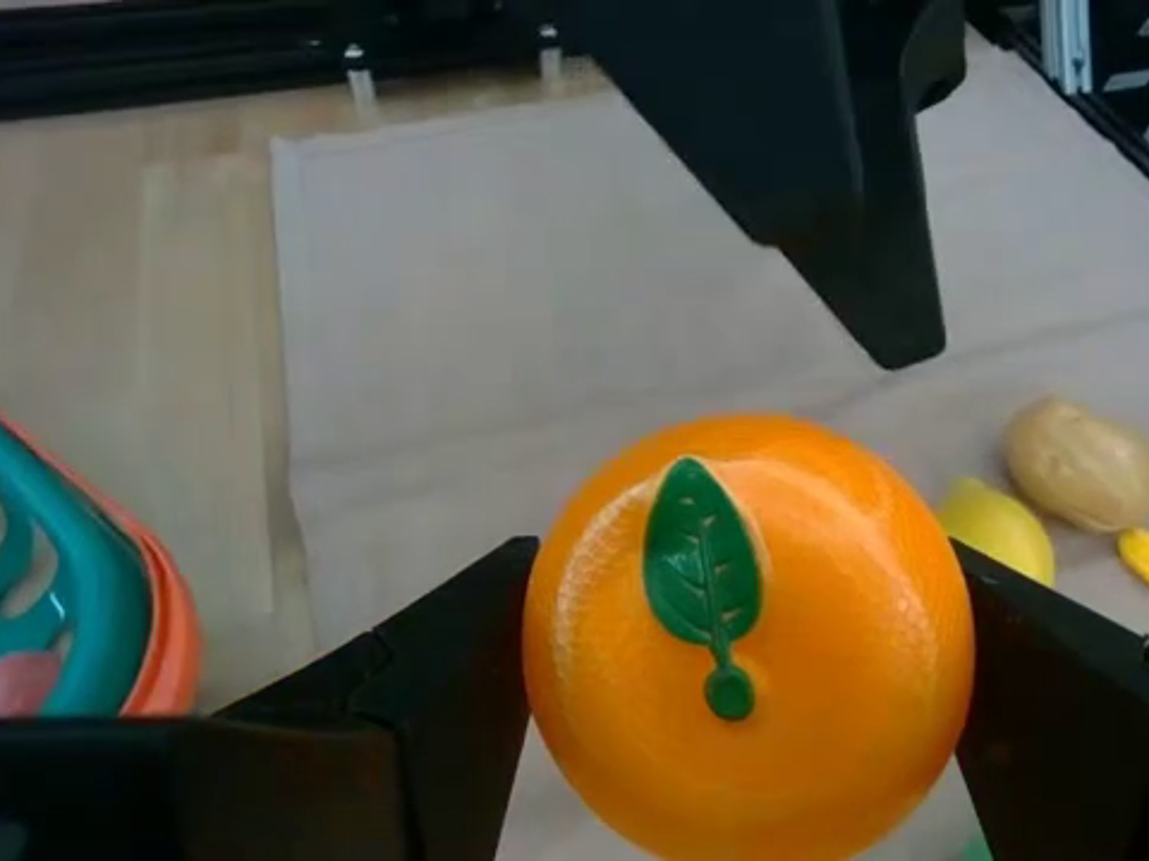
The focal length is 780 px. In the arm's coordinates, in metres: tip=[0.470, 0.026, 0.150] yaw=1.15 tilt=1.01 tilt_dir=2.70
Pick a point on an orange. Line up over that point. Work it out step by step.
Orange: pixel (748, 632)
Going straight down, the gripper lands at: (737, 573)
Offset right in the picture ≈ -0.003 m
Offset up in the picture ≈ -0.022 m
Picture right, in the arm's axes = (cos(yaw), sin(yaw)) = (cos(1.15), sin(1.15)) = (0.408, 0.913)
Picture up, in the arm's axes = (-sin(yaw), cos(yaw)) = (-0.913, 0.408)
Move = offset right × picture right + offset up × picture up = -0.003 × (0.408, 0.913) + (-0.022) × (-0.913, 0.408) = (0.019, -0.012) m
Target = tip + move = (0.470, 0.026) + (0.019, -0.012) = (0.489, 0.014) m
Distance to move = √(0.019² + (-0.012)²) = 0.022 m
Lined up before moving (within 0.02 m)? 0.022 ≥ 0.02, so no
